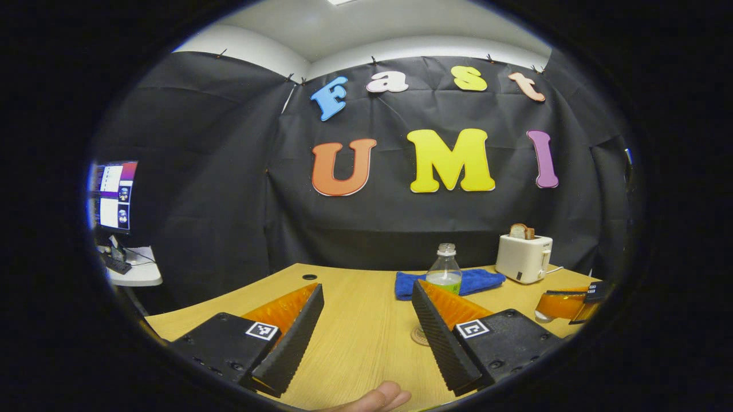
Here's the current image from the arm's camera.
Say how far the round coaster at pixel (420, 336) is from the point at (433, 316).
A) 227mm
B) 132mm

A) 227mm

Using depth, how far is the point at (296, 80) from the point at (418, 73)?
A) 3799mm
B) 391mm
C) 1779mm
D) 834mm

D) 834mm

Judging from the image, how far is the point at (365, 86) from the point at (244, 317)?
A) 1717mm
B) 1078mm

B) 1078mm

